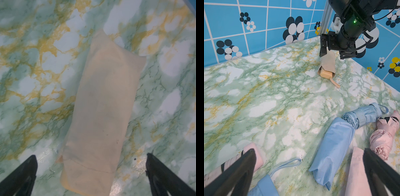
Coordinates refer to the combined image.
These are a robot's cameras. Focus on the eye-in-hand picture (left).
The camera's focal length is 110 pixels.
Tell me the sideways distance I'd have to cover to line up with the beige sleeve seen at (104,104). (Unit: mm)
17 millimetres right
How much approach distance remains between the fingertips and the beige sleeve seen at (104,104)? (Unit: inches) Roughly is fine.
2 inches
